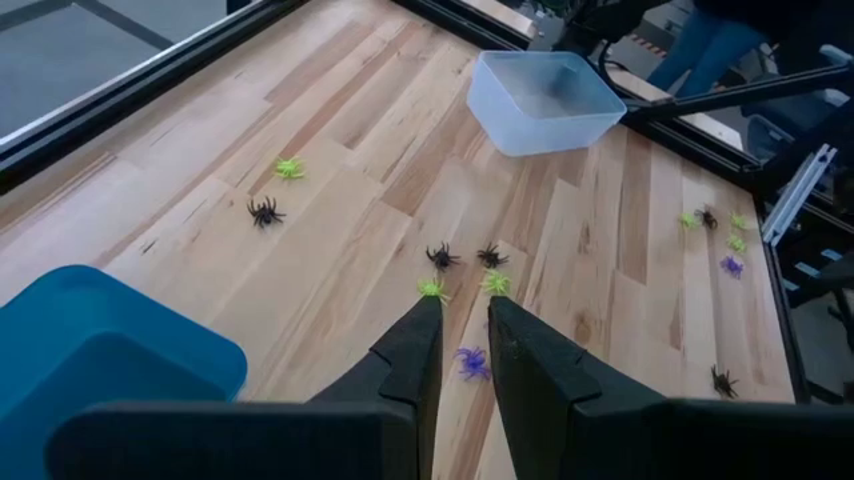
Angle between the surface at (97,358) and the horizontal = 1 degree
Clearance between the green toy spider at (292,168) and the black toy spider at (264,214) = 34 mm
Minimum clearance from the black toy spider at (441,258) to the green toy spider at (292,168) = 140 mm
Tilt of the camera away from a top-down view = 40 degrees
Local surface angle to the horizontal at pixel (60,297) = 83 degrees
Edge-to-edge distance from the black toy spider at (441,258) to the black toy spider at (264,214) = 134 mm
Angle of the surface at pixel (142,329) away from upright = 8 degrees
